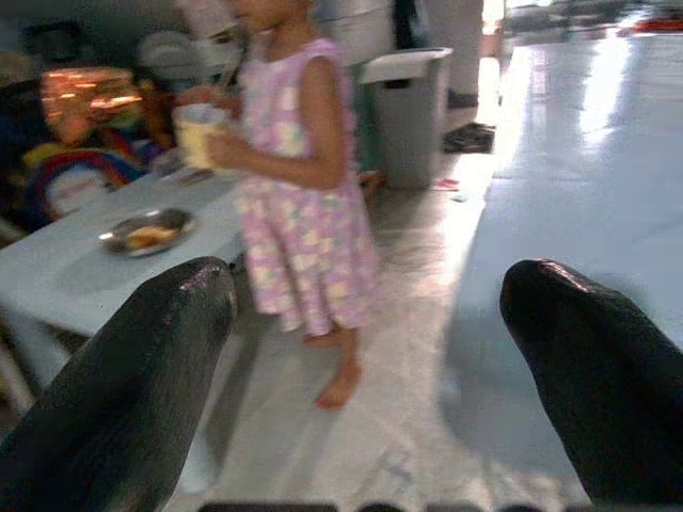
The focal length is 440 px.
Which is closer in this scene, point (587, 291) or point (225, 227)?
point (587, 291)

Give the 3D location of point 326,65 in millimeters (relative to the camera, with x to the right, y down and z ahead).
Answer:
(-30, -288, 667)

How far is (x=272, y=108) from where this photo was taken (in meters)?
0.711

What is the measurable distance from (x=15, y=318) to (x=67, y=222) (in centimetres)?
24.6

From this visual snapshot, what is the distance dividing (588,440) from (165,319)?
73 mm

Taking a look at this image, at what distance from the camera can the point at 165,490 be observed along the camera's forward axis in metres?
0.069

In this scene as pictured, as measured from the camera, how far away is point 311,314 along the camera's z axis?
0.927 metres

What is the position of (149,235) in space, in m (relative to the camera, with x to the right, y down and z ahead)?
(-0.395, -0.036, 0.875)

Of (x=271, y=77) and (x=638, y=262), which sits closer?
(x=638, y=262)

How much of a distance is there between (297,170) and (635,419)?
675 millimetres

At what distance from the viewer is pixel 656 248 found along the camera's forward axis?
208 mm

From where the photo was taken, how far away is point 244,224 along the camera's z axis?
0.881 metres

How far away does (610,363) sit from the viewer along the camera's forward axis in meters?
0.069

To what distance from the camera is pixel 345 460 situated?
36.49 inches

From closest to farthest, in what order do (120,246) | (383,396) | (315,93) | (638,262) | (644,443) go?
(644,443) < (638,262) < (315,93) < (120,246) < (383,396)

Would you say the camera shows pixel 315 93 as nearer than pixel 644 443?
No

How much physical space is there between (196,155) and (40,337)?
62.8cm

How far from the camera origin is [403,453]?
0.926m

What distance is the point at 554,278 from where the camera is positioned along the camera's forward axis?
8.9cm

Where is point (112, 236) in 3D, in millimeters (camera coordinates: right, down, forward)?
(-481, -34, 893)

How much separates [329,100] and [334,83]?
29mm

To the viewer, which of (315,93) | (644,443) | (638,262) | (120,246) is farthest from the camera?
(120,246)

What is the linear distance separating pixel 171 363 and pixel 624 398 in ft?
0.229
